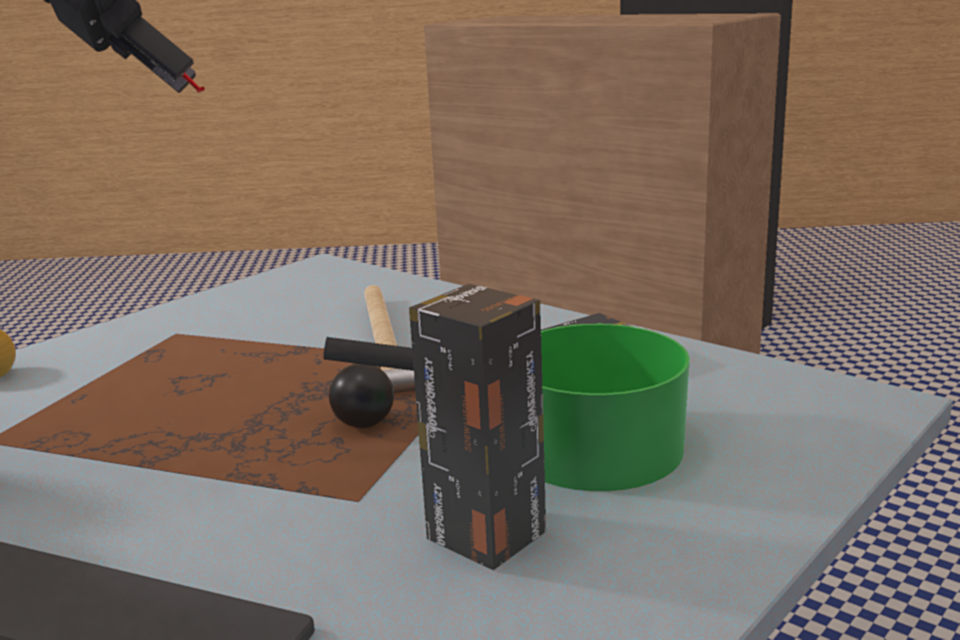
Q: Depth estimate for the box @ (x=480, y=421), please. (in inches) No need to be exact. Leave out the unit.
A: 27
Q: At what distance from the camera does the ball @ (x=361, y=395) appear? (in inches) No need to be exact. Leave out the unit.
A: 37
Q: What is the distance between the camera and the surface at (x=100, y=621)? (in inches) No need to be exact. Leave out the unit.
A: 27
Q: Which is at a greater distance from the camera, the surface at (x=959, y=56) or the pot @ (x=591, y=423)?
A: surface at (x=959, y=56)
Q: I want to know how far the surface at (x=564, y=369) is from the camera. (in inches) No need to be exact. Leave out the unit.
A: 38
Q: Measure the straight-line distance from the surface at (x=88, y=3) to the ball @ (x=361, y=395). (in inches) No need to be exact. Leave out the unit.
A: 17
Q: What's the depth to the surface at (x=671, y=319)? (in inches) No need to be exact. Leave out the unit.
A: 82
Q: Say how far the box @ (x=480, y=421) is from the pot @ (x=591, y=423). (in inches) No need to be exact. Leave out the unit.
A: 6
